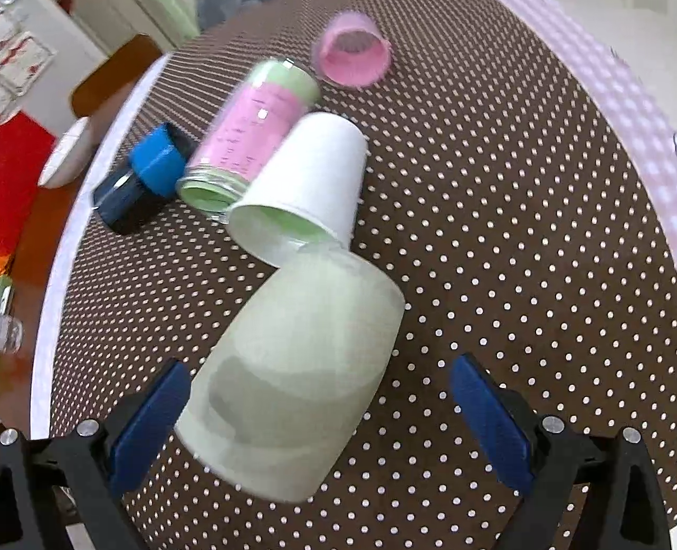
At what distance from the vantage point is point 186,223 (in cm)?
27.2

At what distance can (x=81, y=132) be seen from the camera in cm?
43.1

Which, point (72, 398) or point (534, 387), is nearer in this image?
point (534, 387)

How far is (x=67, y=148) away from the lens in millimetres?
485

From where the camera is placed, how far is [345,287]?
0.427ft

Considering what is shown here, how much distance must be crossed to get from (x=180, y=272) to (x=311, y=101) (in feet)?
0.587

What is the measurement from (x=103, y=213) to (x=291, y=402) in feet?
0.894

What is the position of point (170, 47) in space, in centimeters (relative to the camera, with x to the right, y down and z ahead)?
(-120.0, -165.8, 169.9)

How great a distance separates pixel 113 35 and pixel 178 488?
8.535ft

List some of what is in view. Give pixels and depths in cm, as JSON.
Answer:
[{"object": "white cup", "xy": [308, 183], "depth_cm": 16.0}, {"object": "brown dotted tablecloth", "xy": [503, 257], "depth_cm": 17.3}, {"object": "pink cup", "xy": [353, 49], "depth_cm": 24.8}, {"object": "pale green cup", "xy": [297, 379], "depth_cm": 11.6}]

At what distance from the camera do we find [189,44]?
1.705 feet

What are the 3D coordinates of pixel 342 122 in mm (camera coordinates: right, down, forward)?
(3, -96, 190)

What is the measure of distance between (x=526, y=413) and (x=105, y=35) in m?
2.675

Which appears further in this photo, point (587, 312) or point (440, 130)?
point (440, 130)

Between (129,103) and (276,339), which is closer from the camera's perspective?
(276,339)

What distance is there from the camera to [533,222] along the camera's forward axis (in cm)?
17.3

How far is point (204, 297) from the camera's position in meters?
0.231

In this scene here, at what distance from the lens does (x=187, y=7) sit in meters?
1.470
